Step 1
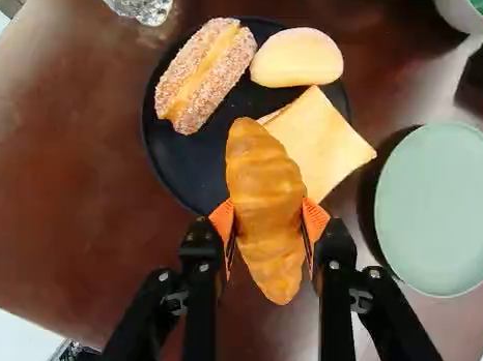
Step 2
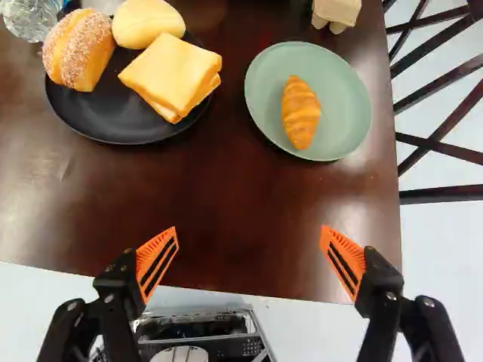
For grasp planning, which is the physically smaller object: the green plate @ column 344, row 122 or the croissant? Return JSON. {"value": "croissant"}
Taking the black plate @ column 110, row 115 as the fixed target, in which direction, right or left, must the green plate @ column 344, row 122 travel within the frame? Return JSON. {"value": "left"}
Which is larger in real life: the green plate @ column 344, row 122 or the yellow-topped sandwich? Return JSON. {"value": "green plate"}
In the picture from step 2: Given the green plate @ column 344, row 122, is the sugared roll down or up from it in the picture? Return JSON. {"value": "up"}
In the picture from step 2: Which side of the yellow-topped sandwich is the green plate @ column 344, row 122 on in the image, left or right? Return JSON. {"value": "right"}
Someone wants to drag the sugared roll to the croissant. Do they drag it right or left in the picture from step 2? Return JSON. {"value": "right"}
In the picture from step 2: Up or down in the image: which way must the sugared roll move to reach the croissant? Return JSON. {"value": "down"}
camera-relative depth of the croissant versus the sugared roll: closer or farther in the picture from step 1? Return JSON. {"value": "closer"}
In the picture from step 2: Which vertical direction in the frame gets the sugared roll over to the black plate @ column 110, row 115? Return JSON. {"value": "down"}
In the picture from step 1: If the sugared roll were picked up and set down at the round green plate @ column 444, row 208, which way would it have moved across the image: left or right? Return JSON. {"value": "right"}
